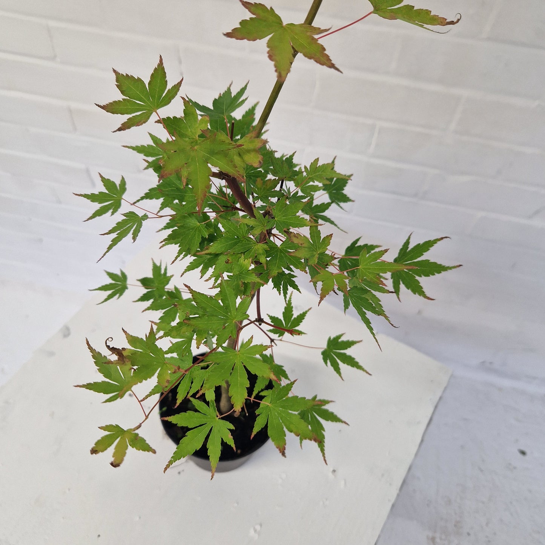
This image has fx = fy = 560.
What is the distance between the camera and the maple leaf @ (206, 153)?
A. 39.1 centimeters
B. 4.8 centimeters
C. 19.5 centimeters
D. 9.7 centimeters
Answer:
A. 39.1 centimeters
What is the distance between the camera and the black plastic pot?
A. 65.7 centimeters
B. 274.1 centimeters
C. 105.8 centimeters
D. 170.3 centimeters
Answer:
A. 65.7 centimeters
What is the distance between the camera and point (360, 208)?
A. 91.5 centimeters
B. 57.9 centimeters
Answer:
A. 91.5 centimeters
